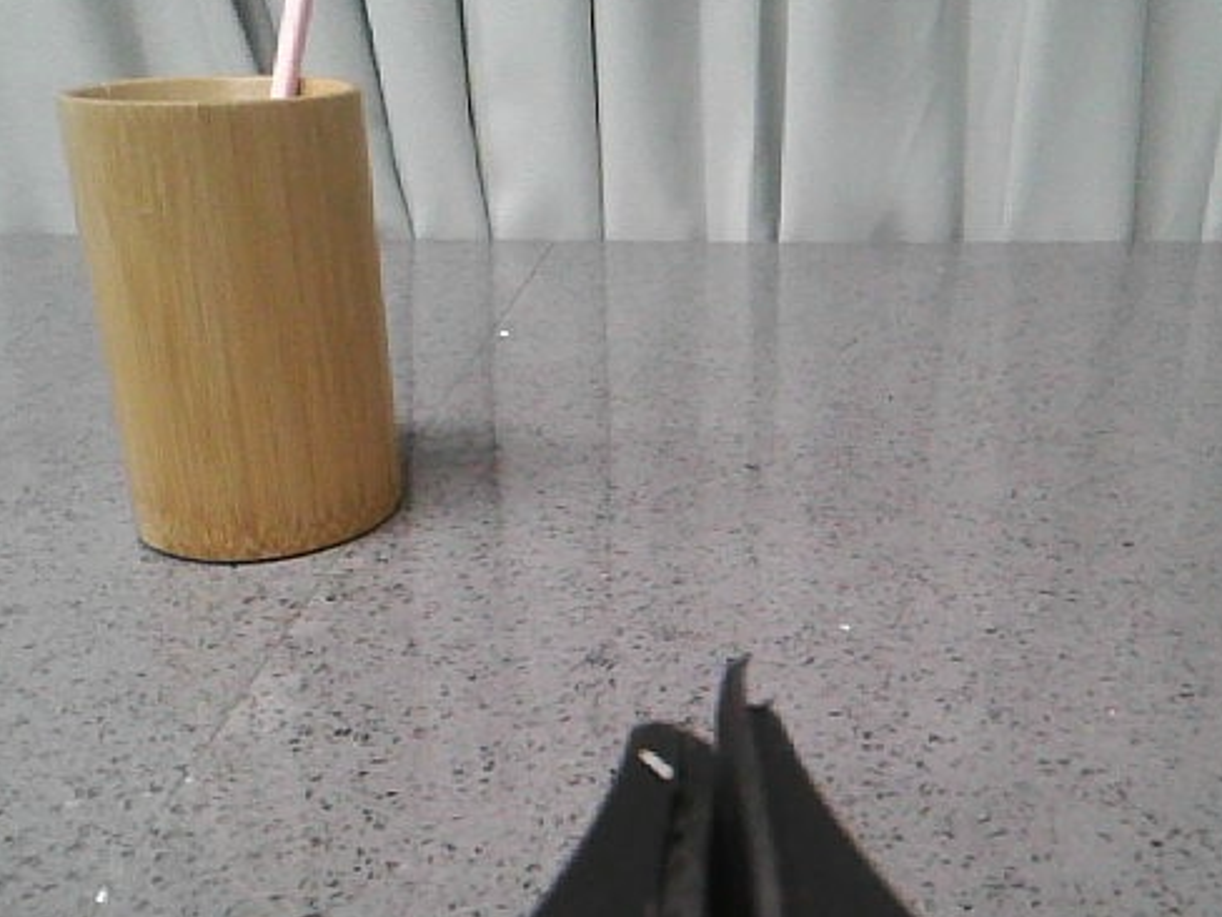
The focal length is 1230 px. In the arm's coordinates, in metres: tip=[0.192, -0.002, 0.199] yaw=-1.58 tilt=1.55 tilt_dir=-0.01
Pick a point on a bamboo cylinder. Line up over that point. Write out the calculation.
Bamboo cylinder: at (239, 316)
Going straight down, the gripper lands: below the picture
Offset right in the picture: about -0.126 m
Offset up in the picture: about 0.231 m
Picture right, in the arm's axes = (cos(yaw), sin(yaw)) = (cos(-1.58), sin(-1.58)) = (-0.009, -1.000)
Picture up, in the arm's axes = (-sin(yaw), cos(yaw)) = (1.000, -0.009)
Move = offset right * picture right + offset up * picture up = -0.126 * (-0.009, -1.000) + 0.231 * (1.000, -0.009) = (0.232, 0.124) m
Target = tip + move = (0.192, -0.002) + (0.232, 0.124) = (0.424, 0.122) m
Length of the move = sqrt(0.232^2 + 0.124^2) = 0.263 m
Lined up already (within 0.02 m)? 0.263 >= 0.02, so no
